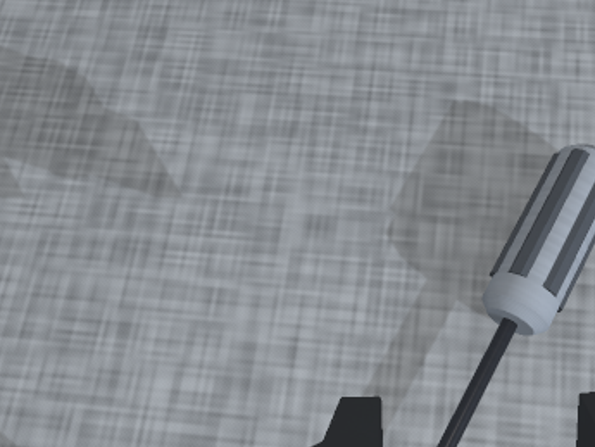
### Guess how far the screwdriver @ (535, 273) is from the lens. I need it in cm. Round it.
20 cm

### please estimate depth for point (488, 44)
I need it in cm. Round it.
26 cm

### At what distance from the camera does point (540, 277) appear in cm? Round it.
20 cm

### Tell me the distance from the viewpoint to point (523, 409). I need it in cm. Round it.
21 cm

### Judge whether point (331, 308) lies more than 12 cm away from the camera. True or false?
True

### How much distance separates the camera from point (28, 59) in cm? Round it.
28 cm

